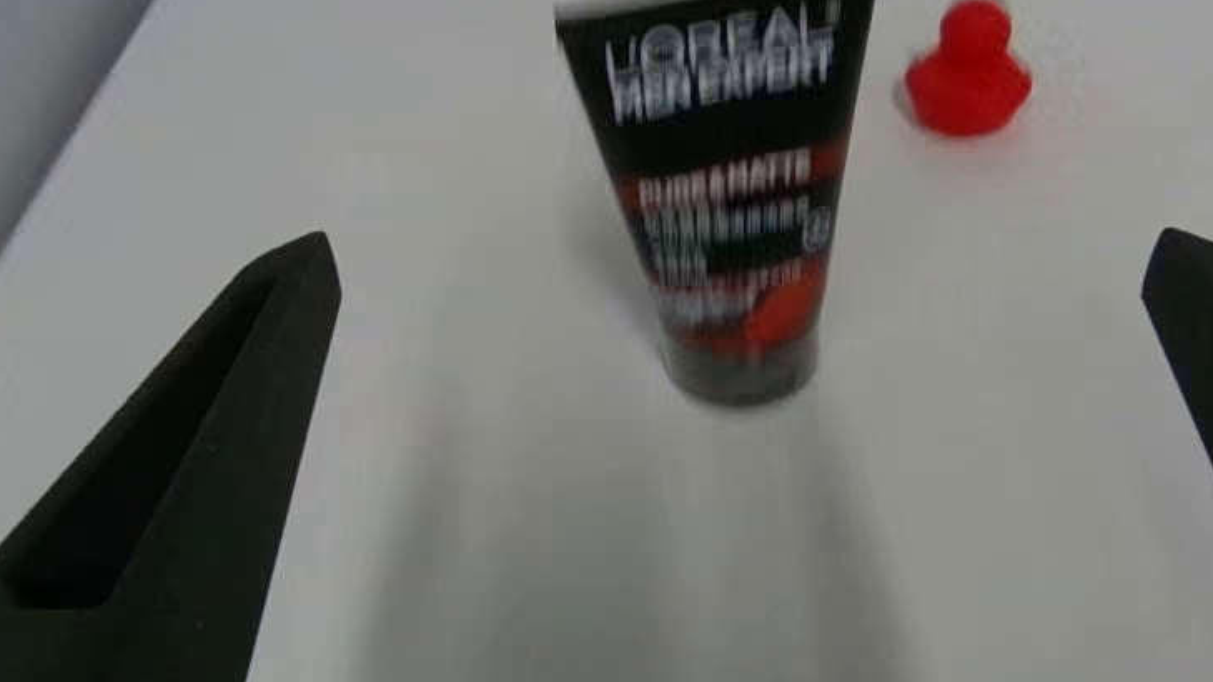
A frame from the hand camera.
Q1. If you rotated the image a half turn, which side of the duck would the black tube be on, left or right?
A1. Right

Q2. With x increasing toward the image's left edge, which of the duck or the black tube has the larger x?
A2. The black tube

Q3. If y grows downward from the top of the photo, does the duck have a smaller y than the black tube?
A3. Yes

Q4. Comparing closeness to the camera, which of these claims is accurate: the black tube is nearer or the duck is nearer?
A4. The black tube is nearer

